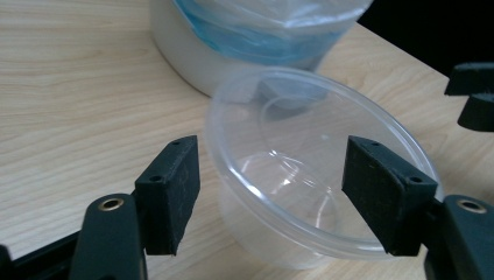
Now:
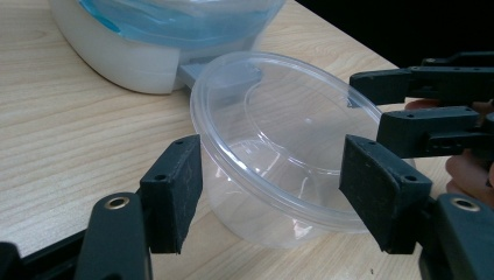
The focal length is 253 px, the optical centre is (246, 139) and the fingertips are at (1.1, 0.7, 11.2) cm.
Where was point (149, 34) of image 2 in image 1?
[244, 53]
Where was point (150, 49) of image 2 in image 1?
[242, 65]
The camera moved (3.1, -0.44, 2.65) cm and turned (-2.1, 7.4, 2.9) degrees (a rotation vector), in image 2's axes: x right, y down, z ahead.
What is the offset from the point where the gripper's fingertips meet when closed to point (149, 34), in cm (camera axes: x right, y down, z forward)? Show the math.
Match in image 1: (244, 53)
Lens distortion: small
With the camera's turn undone = (244, 53) rotated by (2.1, -7.4, -2.9) degrees = (206, 43)
Shift in x = 206 − 149 = 57 px
Pixels from centre = 206 − 246 = -40 px
Depth = (focal length × move right − pixels from centre × move ahead) / shift = (253 × 3.1 − (-40) × 2.65) / 57 = (784.3 − (-106)) / 57 = 890.3 / 57 = 15.6 cm
Right of the camera = (x − centre x) × depth / focal length = (149 − 246) × 15.6 / 253 = -6.0 cm
Down from the camera = (y − centre y) × depth / focal length = (34 − 139) × 15.6 / 253 = -6.5 cm
Offset = (right, down, depth) − fingertips = (-6.0, -6.5, 15.6) − (1.1, 0.7, 11.2) = (-7.1, -7.2, 4.4) cm
Between the fingers? no
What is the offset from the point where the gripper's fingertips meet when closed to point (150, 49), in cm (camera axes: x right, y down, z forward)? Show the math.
Match in image 1: (242, 65)
Lens distortion: small
With the camera's turn undone = (242, 65) rotated by (2.1, -7.4, -2.9) degrees = (205, 55)
Shift in x = 205 − 150 = 55 px
Pixels from centre = 205 − 246 = -41 px
Depth = (focal length × move right − pixels from centre × move ahead) / shift = (253 × 3.1 − (-41) × 2.65) / 55 = (784.3 − (-108.65)) / 55 = 892.95 / 55 = 16.2 cm
Right of the camera = (x − centre x) × depth / focal length = (150 − 246) × 16.2 / 253 = -6.1 cm
Down from the camera = (y − centre y) × depth / focal length = (49 − 139) × 16.2 / 253 = -5.8 cm
Offset = (right, down, depth) − fingertips = (-6.1, -5.8, 16.2) − (1.1, 0.7, 11.2) = (-7.2, -6.5, 5.0) cm
Between the fingers? no
